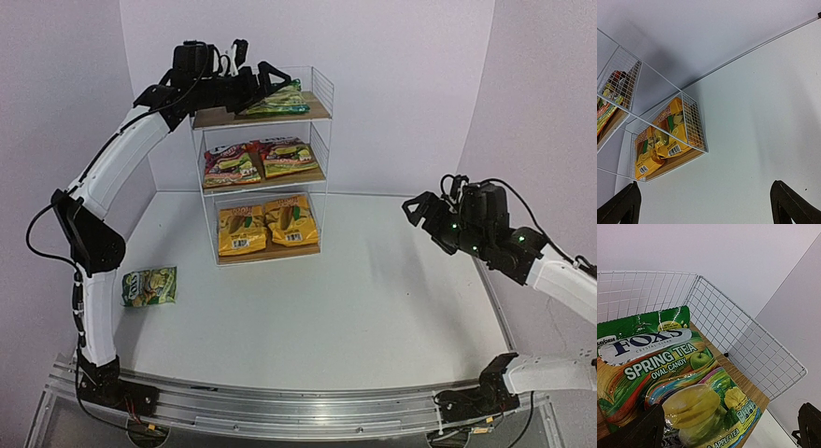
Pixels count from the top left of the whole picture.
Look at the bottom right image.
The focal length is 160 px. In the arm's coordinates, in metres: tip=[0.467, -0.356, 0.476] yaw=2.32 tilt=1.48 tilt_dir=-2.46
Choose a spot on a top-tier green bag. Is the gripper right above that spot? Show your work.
Top-tier green bag: at (666, 373)
Where the gripper would land: (707, 431)
Gap right in the image ≈ -0.046 m
Gap up in the image ≈ 0.037 m
Image right, in the arm's axes = (cos(yaw), sin(yaw)) = (cos(2.32), sin(2.32)) = (-0.681, 0.732)
Image up, in the arm's axes = (-sin(yaw), cos(yaw)) = (-0.732, -0.681)
Move = gap right × image right + gap up × image up = -0.046 × (-0.681, 0.732) + 0.037 × (-0.732, -0.681) = (0.004, -0.059) m
Target = tip + move = (0.467, -0.356) + (0.004, -0.059) = (0.471, -0.415) m
Distance to move = √(0.004² + (-0.059)²) = 0.059 m
Lined up (within 0.02 m)? 0.059 ≥ 0.02, so no
